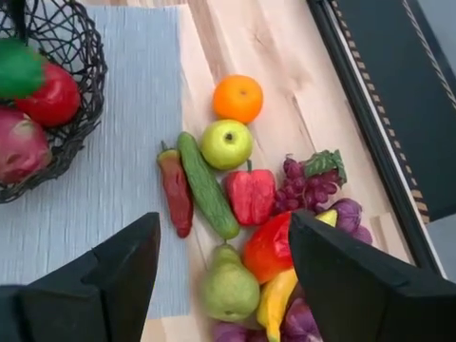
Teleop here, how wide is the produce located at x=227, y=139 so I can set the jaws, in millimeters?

72 mm.

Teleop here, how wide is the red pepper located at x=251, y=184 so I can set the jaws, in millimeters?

63 mm.

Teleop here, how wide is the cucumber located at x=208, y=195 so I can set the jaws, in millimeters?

37 mm.

